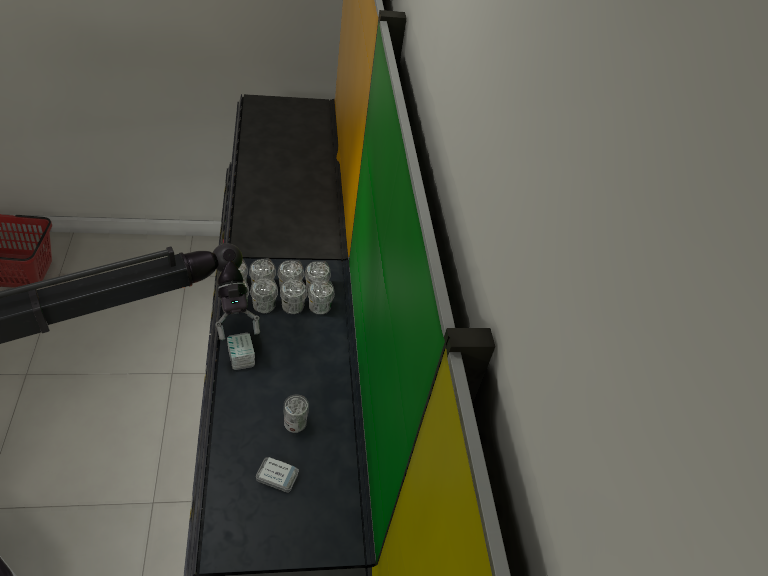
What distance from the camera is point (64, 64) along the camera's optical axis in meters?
2.763

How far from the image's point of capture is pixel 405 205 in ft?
3.553

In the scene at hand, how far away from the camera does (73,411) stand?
2.709m

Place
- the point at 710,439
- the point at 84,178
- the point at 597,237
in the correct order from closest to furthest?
the point at 710,439 < the point at 597,237 < the point at 84,178

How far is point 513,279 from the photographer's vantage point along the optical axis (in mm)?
758

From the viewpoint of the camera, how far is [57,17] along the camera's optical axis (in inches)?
103.11

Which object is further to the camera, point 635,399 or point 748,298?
point 635,399

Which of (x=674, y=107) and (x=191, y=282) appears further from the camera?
(x=191, y=282)

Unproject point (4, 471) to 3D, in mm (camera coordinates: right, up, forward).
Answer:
(-1455, -703, 2500)

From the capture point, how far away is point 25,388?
9.037 feet

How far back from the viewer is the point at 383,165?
1.320 meters

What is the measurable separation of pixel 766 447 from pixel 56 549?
2549 millimetres

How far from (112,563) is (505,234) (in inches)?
85.24

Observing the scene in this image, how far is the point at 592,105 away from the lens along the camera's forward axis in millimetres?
572

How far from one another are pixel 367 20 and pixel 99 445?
1.980m

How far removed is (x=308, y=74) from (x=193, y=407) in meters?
1.544

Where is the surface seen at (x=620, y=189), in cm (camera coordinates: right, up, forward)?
(18.9, 7.9, 52.2)

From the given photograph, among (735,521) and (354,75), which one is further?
(354,75)

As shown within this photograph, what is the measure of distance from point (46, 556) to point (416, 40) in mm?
2162

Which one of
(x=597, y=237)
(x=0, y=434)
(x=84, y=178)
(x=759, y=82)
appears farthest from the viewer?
(x=84, y=178)

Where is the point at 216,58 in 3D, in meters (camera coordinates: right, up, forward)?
(-0.722, 0.989, 2.810)

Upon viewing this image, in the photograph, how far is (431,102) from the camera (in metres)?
1.185

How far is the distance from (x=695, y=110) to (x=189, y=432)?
102.25 inches
